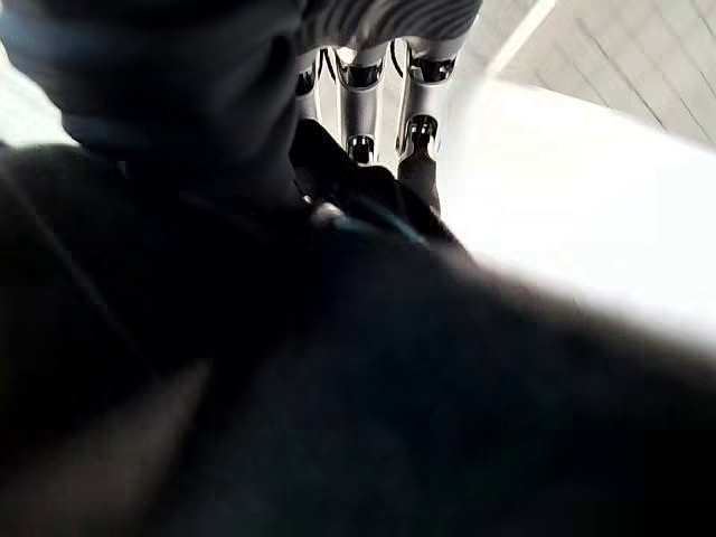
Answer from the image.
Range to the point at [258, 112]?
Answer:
7.1 centimeters
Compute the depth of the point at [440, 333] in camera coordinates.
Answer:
5.9 centimeters
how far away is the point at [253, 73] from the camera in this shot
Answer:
6.5 centimeters
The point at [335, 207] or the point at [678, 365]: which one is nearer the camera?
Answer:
the point at [678, 365]
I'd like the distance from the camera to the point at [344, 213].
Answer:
6.7 centimeters
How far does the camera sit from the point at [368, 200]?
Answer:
7.3 centimeters
